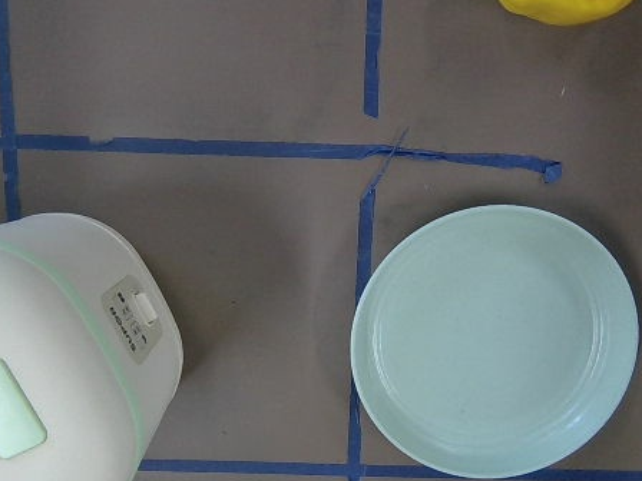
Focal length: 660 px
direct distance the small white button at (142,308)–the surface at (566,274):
28.5 centimetres
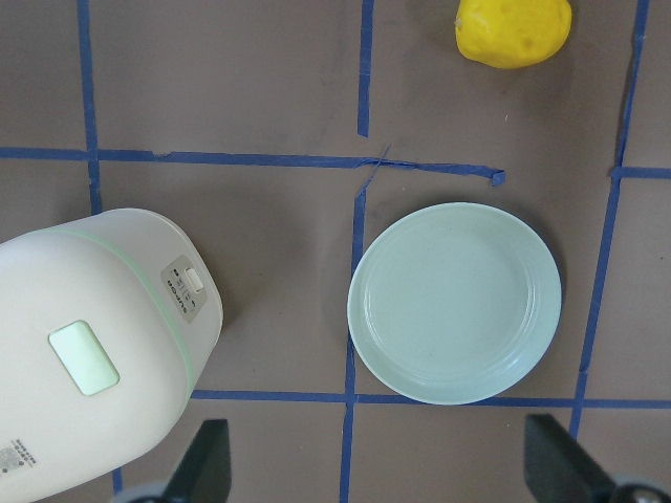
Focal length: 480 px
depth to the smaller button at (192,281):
38.7 centimetres
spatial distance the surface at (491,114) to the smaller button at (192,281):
29.7 centimetres
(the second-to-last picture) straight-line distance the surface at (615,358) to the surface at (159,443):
34.0 centimetres
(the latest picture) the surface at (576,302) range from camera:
48.0 centimetres
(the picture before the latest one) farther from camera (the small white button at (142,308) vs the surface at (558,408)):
the surface at (558,408)
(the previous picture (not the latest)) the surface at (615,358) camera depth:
46.2 centimetres
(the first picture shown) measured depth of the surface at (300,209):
46.4 centimetres
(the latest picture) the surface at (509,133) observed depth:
44.1 centimetres
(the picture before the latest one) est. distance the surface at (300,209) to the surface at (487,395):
19.2 centimetres
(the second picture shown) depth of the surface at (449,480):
52.5 centimetres
